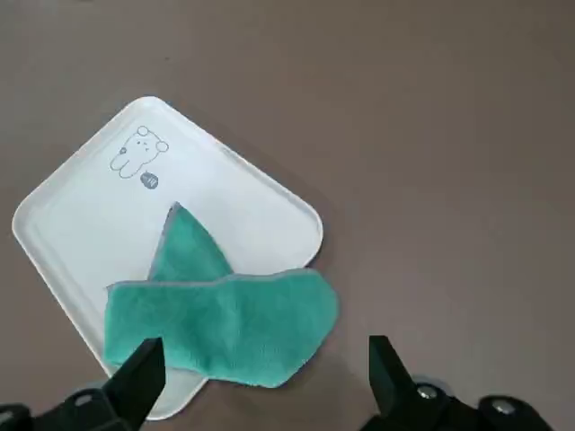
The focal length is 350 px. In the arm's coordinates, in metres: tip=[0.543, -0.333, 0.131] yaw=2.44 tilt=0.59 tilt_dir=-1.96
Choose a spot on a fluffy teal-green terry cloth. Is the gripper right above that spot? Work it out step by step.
Fluffy teal-green terry cloth: pixel (248, 329)
Where the gripper would land: (308, 354)
Offset right in the picture: about -0.044 m
Offset up in the picture: about 0.018 m
Picture right, in the arm's axes = (cos(yaw), sin(yaw)) = (cos(2.44), sin(2.44)) = (-0.764, 0.645)
Picture up, in the arm's axes = (-sin(yaw), cos(yaw)) = (-0.645, -0.764)
Move = offset right * picture right + offset up * picture up = -0.044 * (-0.764, 0.645) + 0.018 * (-0.645, -0.764) = (0.022, -0.042) m
Goal = tip + move = (0.543, -0.333) + (0.022, -0.042) = (0.565, -0.375) m
Distance to move = sqrt(0.022^2 + (-0.042)^2) = 0.047 m
Lined up (within 0.02 m)? 0.047 >= 0.02, so no
